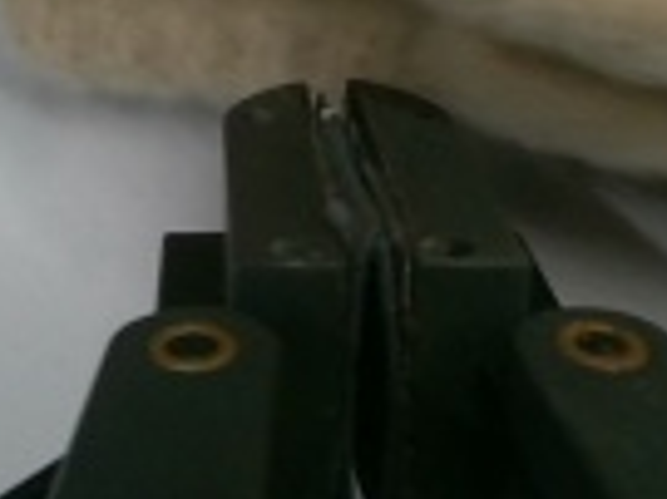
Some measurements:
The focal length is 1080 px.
Q: What is the distance between the camera and the point at <71, 66>? In cm, please. Just the number.
A: 12.2
Q: What is the distance between the camera and the point at <590, 214>? In cm, please. Just the number.
A: 12.3
Q: What is the distance between the camera and the point at <427, 402>? In cm, please. Just the number.
A: 7.6
Q: What is the distance between the camera and the point at <195, 195>? In cm, please. Just the number.
A: 12.4
